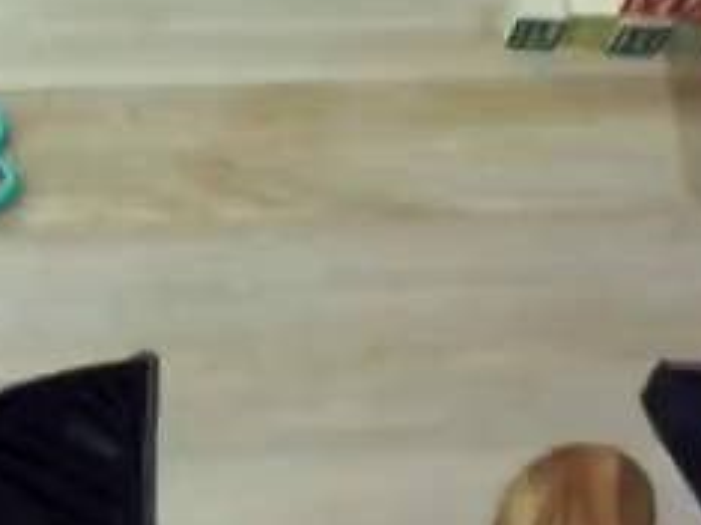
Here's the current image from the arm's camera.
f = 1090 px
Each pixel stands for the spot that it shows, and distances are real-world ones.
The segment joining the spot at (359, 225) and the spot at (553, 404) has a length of 139 mm.
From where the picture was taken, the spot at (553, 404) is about 585 mm away.
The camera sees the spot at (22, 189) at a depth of 588 mm.
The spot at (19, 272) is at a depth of 565 mm.
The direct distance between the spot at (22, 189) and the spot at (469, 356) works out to 260 mm.
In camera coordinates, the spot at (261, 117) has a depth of 636 mm.
